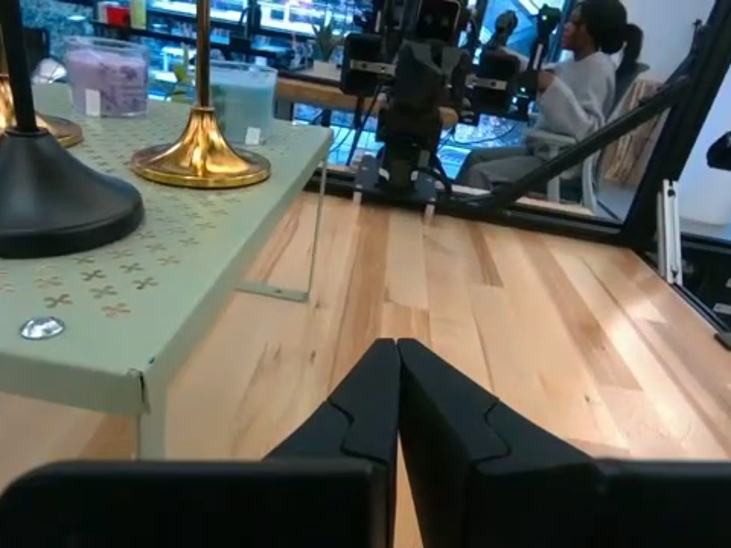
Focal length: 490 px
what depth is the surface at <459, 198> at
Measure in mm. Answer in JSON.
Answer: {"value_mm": 766}
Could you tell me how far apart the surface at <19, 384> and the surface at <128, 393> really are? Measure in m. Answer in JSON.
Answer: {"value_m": 0.03}
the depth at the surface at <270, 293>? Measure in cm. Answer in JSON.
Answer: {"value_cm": 47}
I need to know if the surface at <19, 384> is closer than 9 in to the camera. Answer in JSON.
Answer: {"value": true}
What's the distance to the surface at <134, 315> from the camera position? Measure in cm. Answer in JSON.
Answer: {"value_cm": 13}
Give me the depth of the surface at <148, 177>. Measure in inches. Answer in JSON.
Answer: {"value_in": 9}
